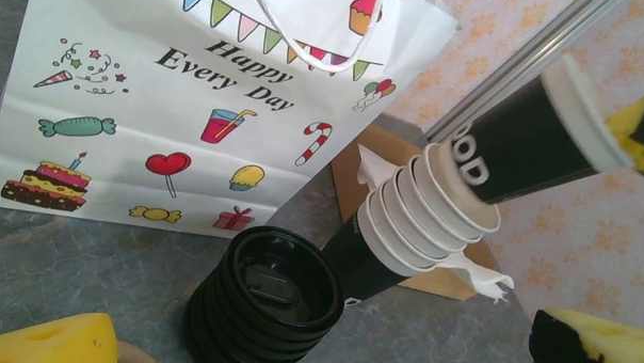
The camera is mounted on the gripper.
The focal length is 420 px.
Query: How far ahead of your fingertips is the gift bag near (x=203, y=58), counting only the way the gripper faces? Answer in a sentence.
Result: The along-axis distance from the fingertips to the gift bag near (x=203, y=58) works out to 16.3 cm.
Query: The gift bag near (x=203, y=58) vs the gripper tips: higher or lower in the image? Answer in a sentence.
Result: The gift bag near (x=203, y=58) is higher in the image.
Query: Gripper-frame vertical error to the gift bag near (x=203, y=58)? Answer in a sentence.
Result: Seen from the wrist camera, the gift bag near (x=203, y=58) sits off the gripper axis vertically, at 3.0 cm up.
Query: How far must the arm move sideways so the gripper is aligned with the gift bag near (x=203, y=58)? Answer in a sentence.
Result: With respect to the gripper tips, the lateral displacement of the gift bag near (x=203, y=58) is 6.6 cm to the left.
